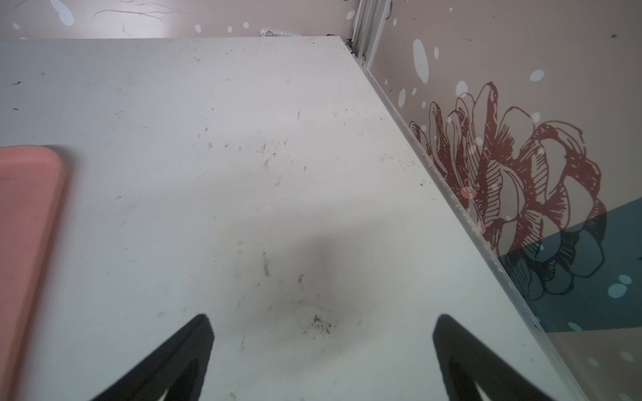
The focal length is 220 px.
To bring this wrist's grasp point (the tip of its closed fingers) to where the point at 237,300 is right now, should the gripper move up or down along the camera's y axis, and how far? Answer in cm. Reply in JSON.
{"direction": "down", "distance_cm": 3.0}

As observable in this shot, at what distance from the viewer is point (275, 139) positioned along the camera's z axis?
28.9cm

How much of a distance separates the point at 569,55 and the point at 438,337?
0.28m

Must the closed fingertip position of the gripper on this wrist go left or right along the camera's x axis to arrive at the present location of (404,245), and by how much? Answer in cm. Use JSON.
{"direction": "right", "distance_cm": 8.8}

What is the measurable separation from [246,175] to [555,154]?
329 mm

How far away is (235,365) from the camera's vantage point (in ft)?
0.55

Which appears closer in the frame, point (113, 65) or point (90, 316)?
point (90, 316)

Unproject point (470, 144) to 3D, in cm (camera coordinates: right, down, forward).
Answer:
(21.0, -7.1, 31.6)

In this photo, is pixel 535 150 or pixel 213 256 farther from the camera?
pixel 535 150

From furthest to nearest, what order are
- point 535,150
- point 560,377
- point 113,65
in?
point 113,65 → point 535,150 → point 560,377

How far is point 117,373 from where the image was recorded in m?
0.15

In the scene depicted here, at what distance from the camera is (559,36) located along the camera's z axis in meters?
0.21

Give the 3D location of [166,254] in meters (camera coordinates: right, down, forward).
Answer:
(-0.137, 0.046, 0.199)

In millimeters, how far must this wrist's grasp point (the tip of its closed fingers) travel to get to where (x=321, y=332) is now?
107

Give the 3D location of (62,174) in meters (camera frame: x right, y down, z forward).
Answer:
(-0.251, -0.021, 0.218)

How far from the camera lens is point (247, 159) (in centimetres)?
26.6

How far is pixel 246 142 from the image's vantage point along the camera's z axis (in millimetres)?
279

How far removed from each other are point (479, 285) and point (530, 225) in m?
0.11

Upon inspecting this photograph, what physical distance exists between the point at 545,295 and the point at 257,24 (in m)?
0.57

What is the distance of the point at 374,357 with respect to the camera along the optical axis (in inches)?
7.26

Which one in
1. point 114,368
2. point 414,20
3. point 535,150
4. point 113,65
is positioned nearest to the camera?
point 114,368

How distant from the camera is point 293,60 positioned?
385 millimetres

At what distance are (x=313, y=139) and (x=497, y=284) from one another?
257 mm

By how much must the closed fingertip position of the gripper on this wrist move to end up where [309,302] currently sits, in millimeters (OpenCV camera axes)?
(-11, 35, 103)

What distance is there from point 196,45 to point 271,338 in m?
0.42

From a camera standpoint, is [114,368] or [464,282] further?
[464,282]

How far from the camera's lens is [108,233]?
199 millimetres
